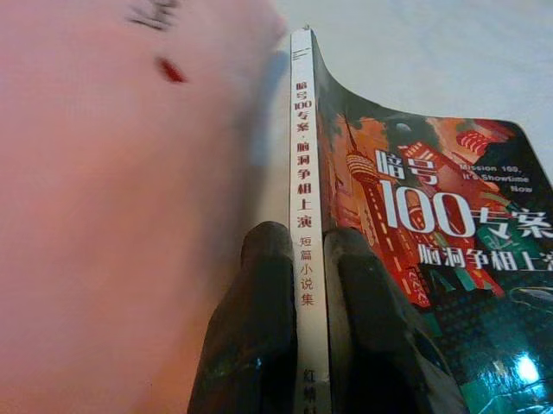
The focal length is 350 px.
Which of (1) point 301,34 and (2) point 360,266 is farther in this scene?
(1) point 301,34

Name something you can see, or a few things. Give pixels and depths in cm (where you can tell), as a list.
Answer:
- pink pillow [130,173]
- book [414,216]: 14.7 cm

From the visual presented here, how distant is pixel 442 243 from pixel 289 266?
92 millimetres

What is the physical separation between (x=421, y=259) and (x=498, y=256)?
0.104 feet

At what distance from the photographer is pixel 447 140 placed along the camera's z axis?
174 mm

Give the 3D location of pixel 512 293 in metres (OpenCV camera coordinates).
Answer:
(0.084, 0.031, 0.127)

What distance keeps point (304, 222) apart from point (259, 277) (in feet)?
0.10

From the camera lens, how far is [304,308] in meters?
0.08

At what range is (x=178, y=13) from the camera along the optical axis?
14.4 cm

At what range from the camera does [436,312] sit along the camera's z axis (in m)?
0.12

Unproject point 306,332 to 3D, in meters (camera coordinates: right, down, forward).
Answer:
(0.006, 0.027, 0.076)

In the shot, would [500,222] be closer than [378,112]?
Yes

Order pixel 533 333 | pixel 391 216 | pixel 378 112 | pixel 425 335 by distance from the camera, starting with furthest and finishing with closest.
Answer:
1. pixel 378 112
2. pixel 391 216
3. pixel 533 333
4. pixel 425 335

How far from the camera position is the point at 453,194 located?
154 millimetres

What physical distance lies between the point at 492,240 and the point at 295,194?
92mm

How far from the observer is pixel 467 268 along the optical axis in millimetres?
133

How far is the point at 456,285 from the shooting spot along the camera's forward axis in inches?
5.05

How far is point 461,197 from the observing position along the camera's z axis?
0.503 feet
